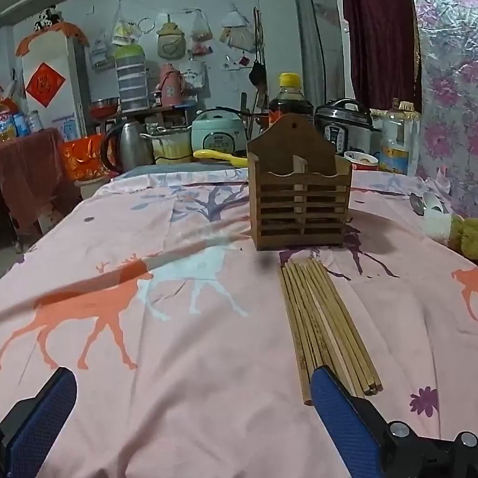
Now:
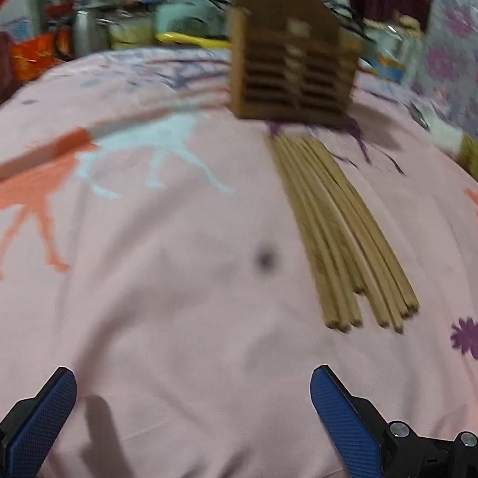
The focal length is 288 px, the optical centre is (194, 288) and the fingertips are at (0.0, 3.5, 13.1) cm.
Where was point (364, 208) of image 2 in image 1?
[346, 317]
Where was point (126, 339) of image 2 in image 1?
[175, 411]
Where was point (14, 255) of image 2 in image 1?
[96, 353]
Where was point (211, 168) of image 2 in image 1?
[234, 296]
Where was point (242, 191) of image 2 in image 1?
[256, 314]
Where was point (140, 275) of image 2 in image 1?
[185, 373]
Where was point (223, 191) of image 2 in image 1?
[242, 315]
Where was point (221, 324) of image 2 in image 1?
[235, 404]
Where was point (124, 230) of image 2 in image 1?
[174, 344]
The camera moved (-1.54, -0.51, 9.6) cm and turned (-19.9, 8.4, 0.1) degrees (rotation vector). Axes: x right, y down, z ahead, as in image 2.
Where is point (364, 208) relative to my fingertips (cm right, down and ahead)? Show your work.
In image 1: (346, 317)
Lens distortion: too large to triangulate
Depth by eye: about 20.2 cm
Right of the camera: about 14.0 cm
Down from the camera: about -6.6 cm
From the fingertips = (right, down, depth) - fingertips = (14.0, -6.6, 20.2) - (0.0, 3.5, 13.1) = (14.0, -10.1, 7.1) cm
Would closing now pinch that exact spot? no
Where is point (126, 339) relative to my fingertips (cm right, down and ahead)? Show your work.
In image 1: (175, 411)
Lens distortion: too large to triangulate
Depth by eye: about 13.8 cm
Right of the camera: about -3.4 cm
Down from the camera: about 2.5 cm
From the fingertips = (right, down, depth) - fingertips = (-3.4, 2.5, 13.8) - (0.0, 3.5, 13.1) = (-3.4, -1.0, 0.7) cm
Would closing now pinch that exact spot? maybe
